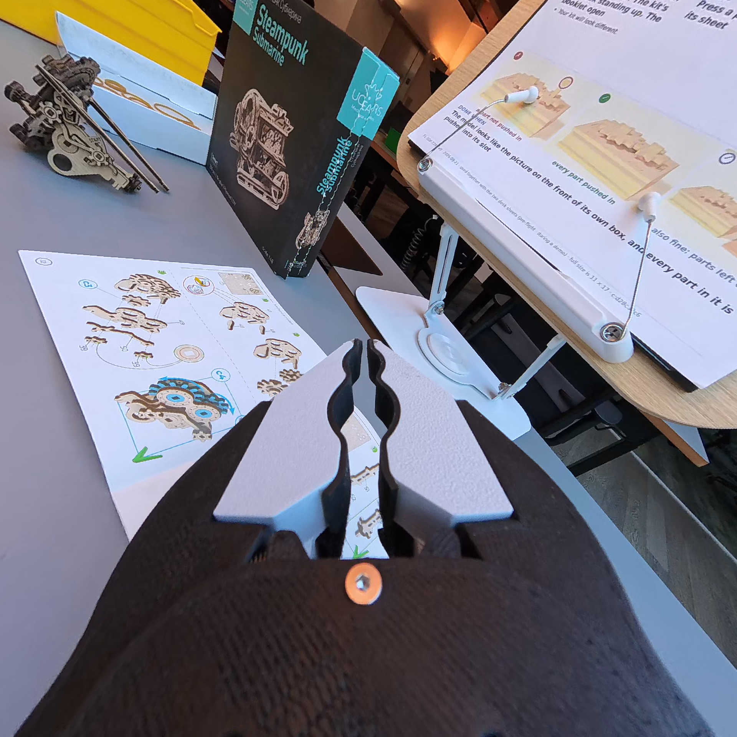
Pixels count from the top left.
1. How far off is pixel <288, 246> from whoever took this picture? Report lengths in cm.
About 27 cm from the camera.
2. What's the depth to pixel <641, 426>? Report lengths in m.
Roughly 1.23 m.
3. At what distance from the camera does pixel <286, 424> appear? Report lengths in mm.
87 mm, roughly.
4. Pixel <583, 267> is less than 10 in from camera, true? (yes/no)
Yes
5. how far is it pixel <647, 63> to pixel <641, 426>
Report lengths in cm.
Approximately 144 cm.
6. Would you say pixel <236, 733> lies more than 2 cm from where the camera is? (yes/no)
Yes
